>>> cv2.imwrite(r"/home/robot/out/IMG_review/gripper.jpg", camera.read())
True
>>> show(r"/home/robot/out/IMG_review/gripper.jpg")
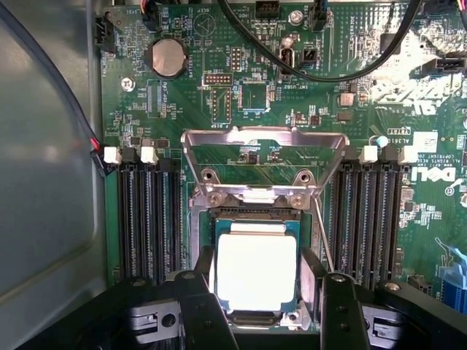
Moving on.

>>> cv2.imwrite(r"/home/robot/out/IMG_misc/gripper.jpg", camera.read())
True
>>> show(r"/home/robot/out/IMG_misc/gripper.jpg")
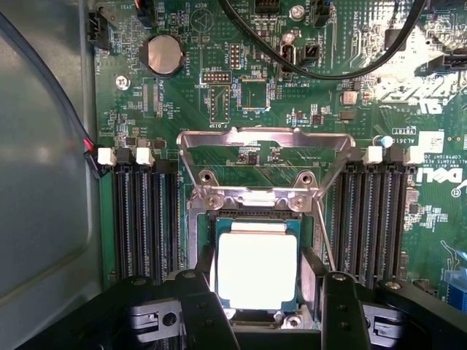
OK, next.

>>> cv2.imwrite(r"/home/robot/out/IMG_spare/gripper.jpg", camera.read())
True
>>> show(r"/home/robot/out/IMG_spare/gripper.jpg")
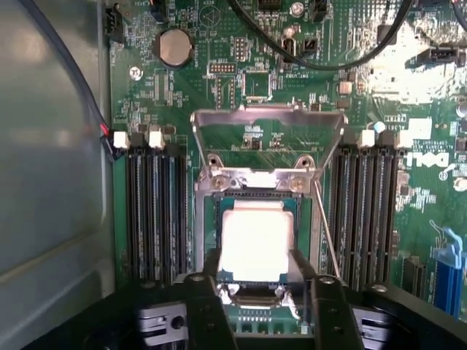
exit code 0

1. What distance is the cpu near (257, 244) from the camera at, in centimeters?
17.3 cm.
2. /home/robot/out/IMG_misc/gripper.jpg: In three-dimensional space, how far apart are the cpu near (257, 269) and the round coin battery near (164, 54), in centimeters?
12.4 cm.
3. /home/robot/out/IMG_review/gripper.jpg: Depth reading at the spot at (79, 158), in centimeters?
15.3 cm.
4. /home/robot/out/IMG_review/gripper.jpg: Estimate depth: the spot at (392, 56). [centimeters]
15.8 cm.
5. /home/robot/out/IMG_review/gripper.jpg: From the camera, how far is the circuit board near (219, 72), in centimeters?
16.4 cm.
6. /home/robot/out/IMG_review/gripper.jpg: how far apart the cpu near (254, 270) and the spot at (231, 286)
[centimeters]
1.5 cm.
